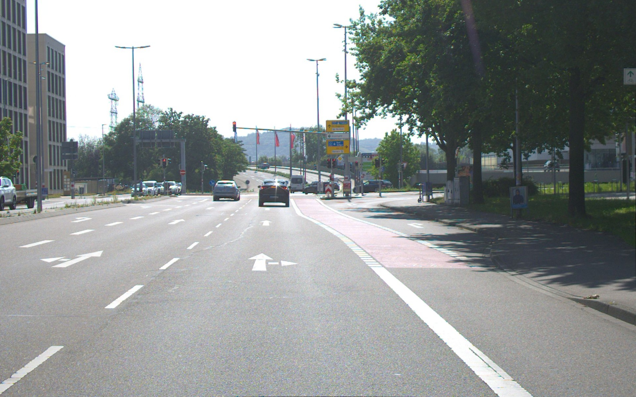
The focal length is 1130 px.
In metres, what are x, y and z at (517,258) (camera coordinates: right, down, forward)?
(3.94, 1.24, 22.15)

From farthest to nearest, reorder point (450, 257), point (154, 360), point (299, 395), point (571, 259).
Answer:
point (450, 257)
point (571, 259)
point (154, 360)
point (299, 395)

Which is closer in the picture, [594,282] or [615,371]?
[615,371]

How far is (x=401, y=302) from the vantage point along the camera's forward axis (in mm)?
14266

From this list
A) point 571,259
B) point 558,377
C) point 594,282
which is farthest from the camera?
point 571,259

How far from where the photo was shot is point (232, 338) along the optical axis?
10.9m

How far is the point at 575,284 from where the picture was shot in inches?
656

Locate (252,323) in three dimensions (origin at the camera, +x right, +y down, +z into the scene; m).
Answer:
(-0.67, 1.37, 12.13)

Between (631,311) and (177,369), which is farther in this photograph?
(631,311)

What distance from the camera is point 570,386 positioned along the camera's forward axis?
27.5 feet

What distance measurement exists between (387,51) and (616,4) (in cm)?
3373

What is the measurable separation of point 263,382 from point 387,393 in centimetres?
106

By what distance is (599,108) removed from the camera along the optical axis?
41.1 metres

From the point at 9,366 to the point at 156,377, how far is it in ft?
4.17

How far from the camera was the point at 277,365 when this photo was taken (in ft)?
31.2

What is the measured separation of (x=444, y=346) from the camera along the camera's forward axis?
10.5m

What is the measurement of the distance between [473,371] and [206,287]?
295 inches

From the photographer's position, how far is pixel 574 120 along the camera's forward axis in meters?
43.4

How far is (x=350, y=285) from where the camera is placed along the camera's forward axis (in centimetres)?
1668

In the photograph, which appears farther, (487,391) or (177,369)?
(177,369)

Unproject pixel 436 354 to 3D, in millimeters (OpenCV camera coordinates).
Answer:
(1074, 1421, 10114)

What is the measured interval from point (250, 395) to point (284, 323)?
394 cm

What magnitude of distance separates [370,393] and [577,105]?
34740 mm
